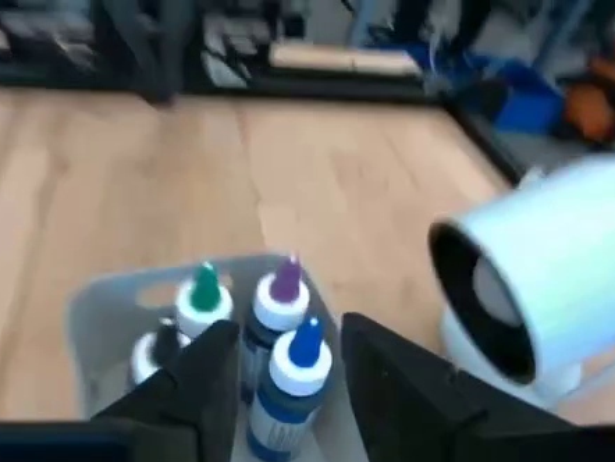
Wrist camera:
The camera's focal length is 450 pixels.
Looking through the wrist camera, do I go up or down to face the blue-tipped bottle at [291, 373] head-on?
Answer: down
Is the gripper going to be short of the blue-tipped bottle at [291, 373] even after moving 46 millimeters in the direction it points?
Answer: yes
